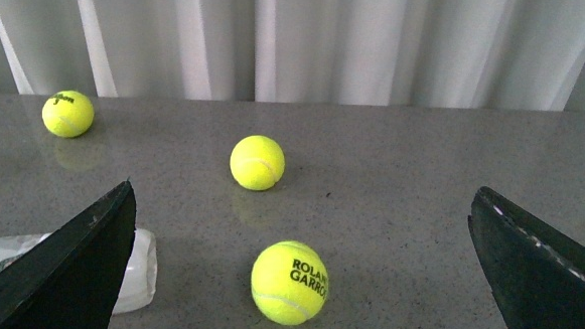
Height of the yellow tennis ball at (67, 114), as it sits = 2.5 inches
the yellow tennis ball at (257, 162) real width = 2.6 inches
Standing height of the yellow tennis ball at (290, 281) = 2.6 inches
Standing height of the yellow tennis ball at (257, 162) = 2.5 inches
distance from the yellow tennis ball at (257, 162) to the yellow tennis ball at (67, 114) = 11.8 inches
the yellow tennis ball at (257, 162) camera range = 18.9 inches
